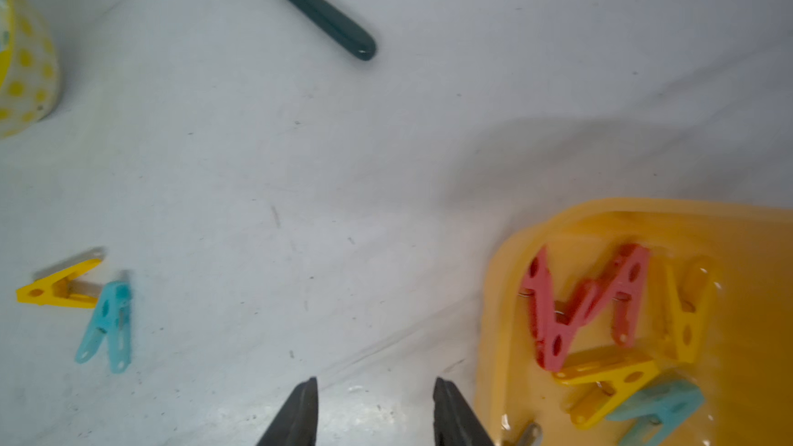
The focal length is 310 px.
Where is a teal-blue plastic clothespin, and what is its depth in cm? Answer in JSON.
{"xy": [662, 405], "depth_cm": 18.3}
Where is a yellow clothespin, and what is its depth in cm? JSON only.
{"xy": [622, 370], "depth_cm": 17.8}
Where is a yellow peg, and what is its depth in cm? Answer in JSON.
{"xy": [689, 300], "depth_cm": 18.4}
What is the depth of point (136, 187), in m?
0.206
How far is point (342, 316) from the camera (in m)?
0.199
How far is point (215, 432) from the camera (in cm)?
20.4
